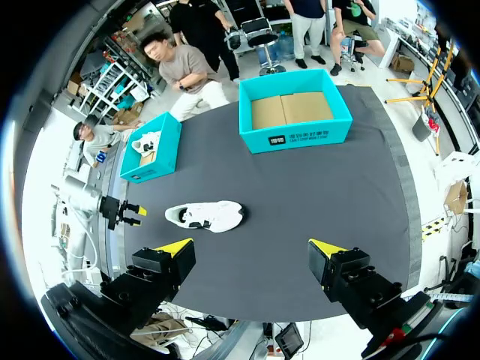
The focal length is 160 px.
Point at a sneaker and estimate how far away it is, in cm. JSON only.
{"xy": [205, 216], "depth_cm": 51.7}
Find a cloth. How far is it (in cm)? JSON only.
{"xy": [300, 196], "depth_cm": 51.7}
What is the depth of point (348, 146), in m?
0.509
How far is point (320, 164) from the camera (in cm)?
52.4
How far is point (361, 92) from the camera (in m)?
0.544
